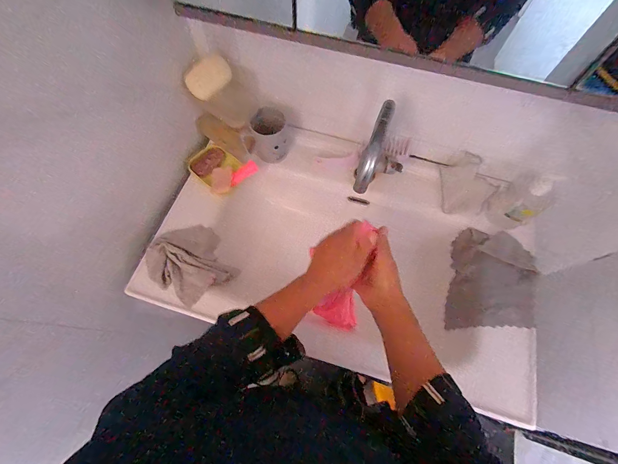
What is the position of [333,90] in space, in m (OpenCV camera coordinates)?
(0.053, -0.305, 0.615)

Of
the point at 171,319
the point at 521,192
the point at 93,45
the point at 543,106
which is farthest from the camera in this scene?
the point at 171,319

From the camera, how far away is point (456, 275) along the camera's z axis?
65.7 centimetres

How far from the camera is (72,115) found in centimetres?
35.7

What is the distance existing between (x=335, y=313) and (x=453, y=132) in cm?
46.4

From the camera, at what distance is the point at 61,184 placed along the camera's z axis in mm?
393

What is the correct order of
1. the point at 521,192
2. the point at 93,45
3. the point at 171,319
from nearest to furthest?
the point at 93,45 < the point at 521,192 < the point at 171,319

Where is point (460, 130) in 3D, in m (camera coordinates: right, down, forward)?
(0.328, -0.219, 0.617)

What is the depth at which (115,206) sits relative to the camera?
52.5 centimetres

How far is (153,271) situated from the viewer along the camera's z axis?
1.893 ft

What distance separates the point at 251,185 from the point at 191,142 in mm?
167

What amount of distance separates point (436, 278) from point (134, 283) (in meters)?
0.678

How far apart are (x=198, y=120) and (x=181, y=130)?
0.073 m

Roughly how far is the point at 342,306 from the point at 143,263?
409mm

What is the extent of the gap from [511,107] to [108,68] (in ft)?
2.273

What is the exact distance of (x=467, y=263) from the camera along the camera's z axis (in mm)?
638

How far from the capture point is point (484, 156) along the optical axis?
0.628 meters

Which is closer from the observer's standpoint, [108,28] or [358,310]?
[108,28]

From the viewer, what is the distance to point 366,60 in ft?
1.909

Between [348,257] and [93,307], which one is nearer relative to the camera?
[348,257]

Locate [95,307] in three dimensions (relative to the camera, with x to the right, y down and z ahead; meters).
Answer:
(-0.425, 0.149, 0.566)

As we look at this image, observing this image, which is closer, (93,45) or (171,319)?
(93,45)

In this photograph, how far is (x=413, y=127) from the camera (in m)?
0.635
